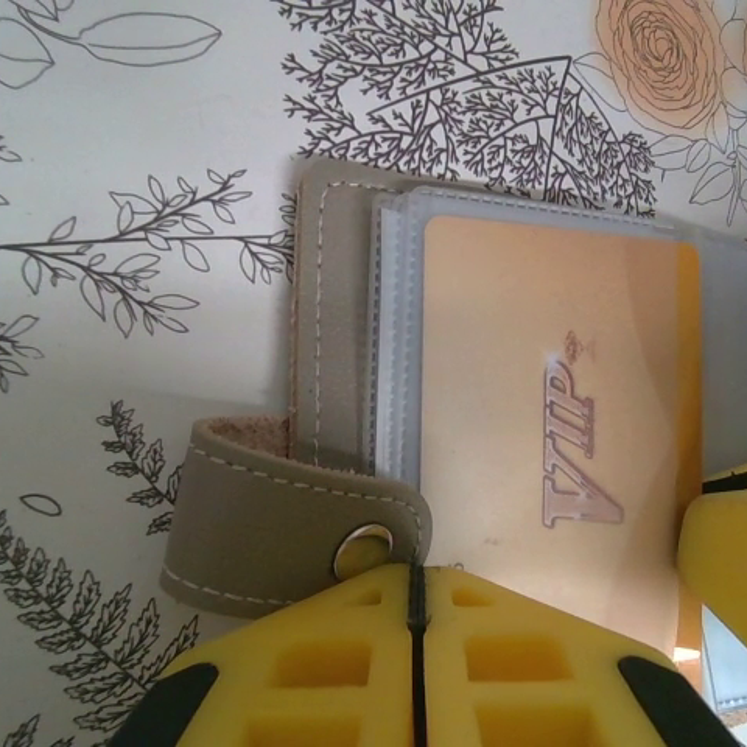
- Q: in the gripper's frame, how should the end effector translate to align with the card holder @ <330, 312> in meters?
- 0.014 metres to the left, then 0.038 metres up
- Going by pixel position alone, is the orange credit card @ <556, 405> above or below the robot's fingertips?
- above
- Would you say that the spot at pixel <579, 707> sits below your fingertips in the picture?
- yes
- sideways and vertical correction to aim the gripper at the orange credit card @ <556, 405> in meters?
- 0.024 metres to the right, then 0.021 metres up
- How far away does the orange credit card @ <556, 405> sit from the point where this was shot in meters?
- 0.105 metres
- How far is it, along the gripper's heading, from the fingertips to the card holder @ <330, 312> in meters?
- 0.023 metres
